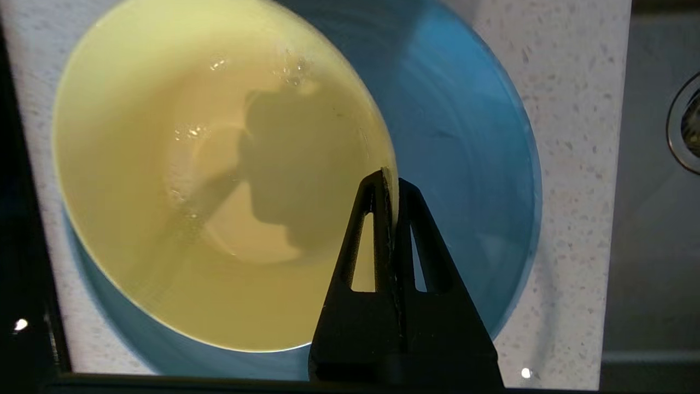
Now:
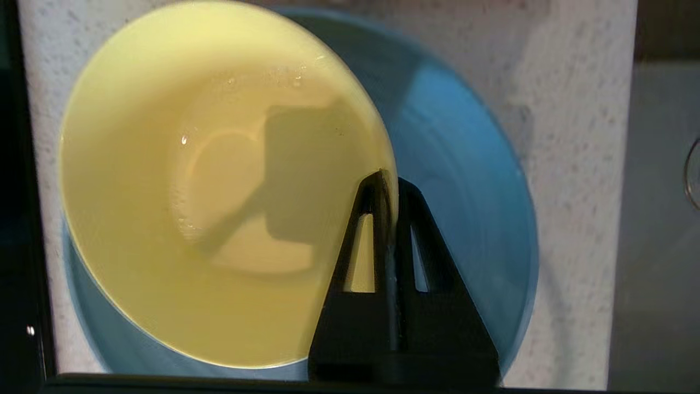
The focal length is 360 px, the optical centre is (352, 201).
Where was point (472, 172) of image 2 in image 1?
[477, 115]
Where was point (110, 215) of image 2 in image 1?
[111, 176]
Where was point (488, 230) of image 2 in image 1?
[494, 172]
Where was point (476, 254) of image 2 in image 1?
[483, 197]
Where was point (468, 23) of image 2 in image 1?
out of view
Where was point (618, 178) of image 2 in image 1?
[616, 116]
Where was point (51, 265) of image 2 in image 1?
[51, 233]
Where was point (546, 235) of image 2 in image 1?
[549, 176]
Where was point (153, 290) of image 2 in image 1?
[161, 251]
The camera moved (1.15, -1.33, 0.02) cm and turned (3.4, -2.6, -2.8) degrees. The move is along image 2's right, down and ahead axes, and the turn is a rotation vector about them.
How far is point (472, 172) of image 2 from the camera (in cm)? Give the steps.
Same point in image 1: (477, 115)
Lens distortion: small
Corrected for the turn = (477, 115) rotated by (-3.4, 2.6, 2.8) degrees = (498, 143)
Disparity in y = 143 - 172 = -29 px
Pixels from centre = 143 - 201 = -58 px
Depth = (focal length * move down - pixels from centre * move ahead) / disparity = (360 * (-1.33) - (-58) * 0.02) / (-29) = (-478.8 - (-1.16)) / (-29) = -477.64 / (-29) = 16.5 cm
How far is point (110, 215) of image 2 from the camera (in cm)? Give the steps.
Same point in image 1: (111, 176)
Lens distortion: small
Corrected for the turn = (111, 176) rotated by (-3.4, 2.6, 2.8) degrees = (136, 187)
Disparity in y = 187 - 215 = -28 px
Pixels from centre = 187 - 201 = -14 px
Depth = (focal length * move down - pixels from centre * move ahead) / disparity = (360 * (-1.33) - (-14) * 0.02) / (-28) = (-478.8 - (-0.28)) / (-28) = -478.52 / (-28) = 17.1 cm
